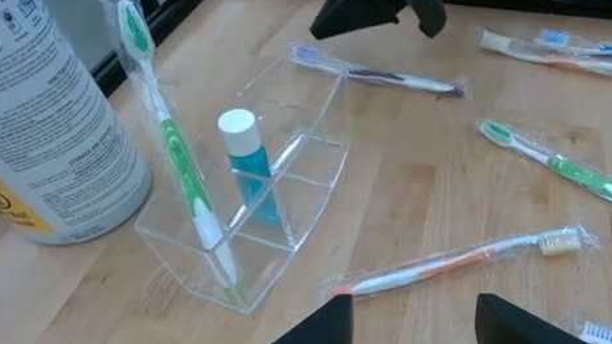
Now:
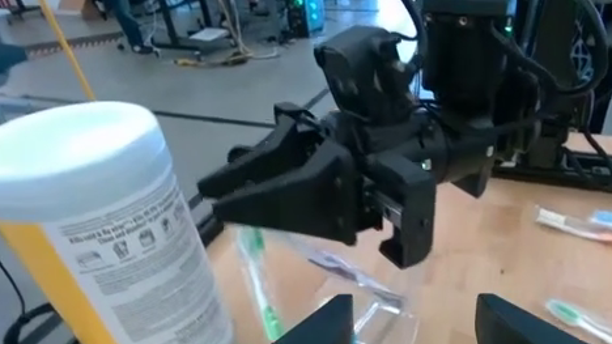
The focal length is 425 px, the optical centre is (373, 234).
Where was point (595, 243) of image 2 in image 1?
[539, 66]
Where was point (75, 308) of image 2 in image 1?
out of view
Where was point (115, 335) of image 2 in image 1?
out of view
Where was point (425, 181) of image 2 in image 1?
moved
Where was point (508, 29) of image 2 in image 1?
moved
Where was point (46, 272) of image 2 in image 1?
out of view
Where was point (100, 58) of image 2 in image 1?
out of view
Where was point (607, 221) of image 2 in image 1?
[553, 42]
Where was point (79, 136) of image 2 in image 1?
out of view
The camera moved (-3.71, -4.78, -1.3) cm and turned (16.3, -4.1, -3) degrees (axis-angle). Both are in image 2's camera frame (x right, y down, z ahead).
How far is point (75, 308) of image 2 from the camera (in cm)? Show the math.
Same point in image 1: out of view, so can't triangulate
Depth ≈ 26.9 cm
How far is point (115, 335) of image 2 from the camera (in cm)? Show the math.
Same point in image 1: out of view, so can't triangulate
Depth ≈ 28.6 cm
